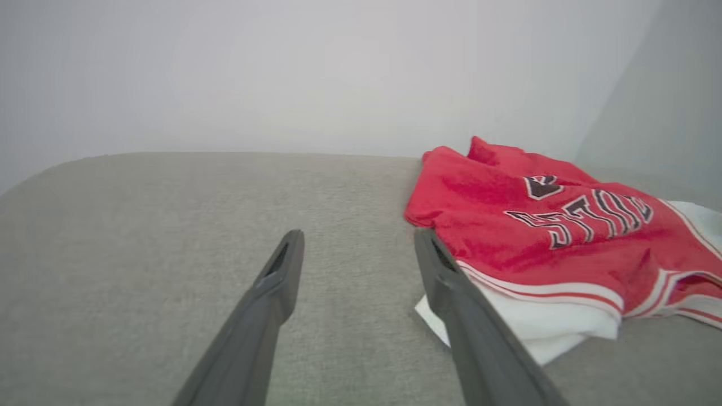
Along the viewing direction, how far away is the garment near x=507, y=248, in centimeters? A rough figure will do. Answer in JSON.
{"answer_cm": 22}
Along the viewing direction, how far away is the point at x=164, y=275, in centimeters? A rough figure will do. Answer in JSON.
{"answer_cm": 20}
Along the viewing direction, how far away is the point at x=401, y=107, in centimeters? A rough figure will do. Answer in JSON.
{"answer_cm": 54}
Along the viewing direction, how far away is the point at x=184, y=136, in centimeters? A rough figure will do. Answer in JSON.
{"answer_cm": 50}
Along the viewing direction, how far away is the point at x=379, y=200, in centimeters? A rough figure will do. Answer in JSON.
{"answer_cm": 30}
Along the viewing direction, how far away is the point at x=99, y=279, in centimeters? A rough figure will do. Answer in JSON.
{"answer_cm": 19}
